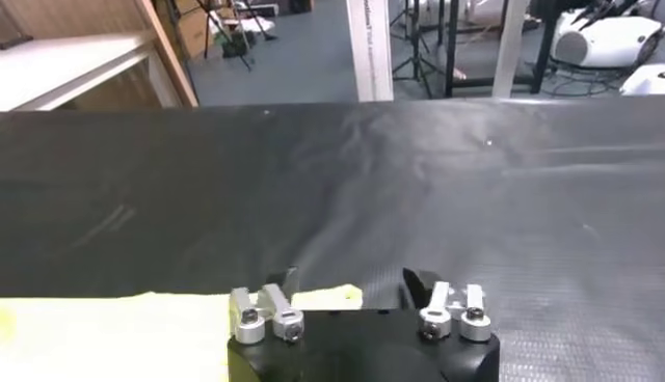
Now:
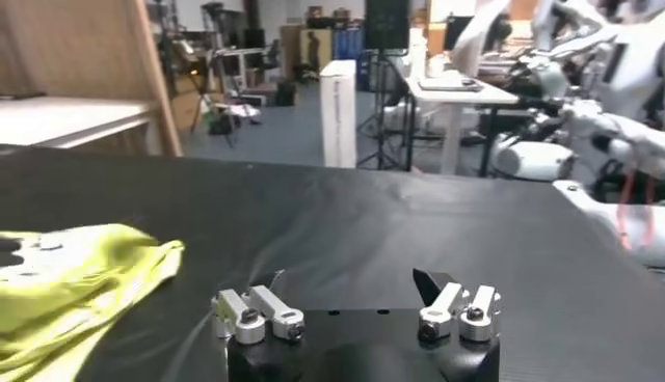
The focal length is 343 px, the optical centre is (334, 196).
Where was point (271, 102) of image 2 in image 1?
[285, 10]
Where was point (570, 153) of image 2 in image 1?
[658, 26]
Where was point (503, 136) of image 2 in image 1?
[570, 16]
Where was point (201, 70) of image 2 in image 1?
out of view
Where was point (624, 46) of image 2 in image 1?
out of view
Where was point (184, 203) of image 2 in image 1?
[185, 182]
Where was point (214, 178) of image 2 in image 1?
[221, 135]
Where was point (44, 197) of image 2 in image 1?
[18, 188]
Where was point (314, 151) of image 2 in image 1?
[342, 63]
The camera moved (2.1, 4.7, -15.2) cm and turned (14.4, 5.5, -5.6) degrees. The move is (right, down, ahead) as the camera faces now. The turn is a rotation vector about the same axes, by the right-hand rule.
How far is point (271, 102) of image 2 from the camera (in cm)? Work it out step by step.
In image 1: (285, 10)
Lens distortion: small
Corrected for the turn = (285, 10) rotated by (-14.4, -5.5, 5.6) degrees = (270, 103)
Disparity in x = 270 - 271 = -1 px, too small to triangulate
Depth: about 530.5 cm
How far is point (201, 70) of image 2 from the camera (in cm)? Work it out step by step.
In image 1: out of view, so can't triangulate
Depth: about 451.2 cm
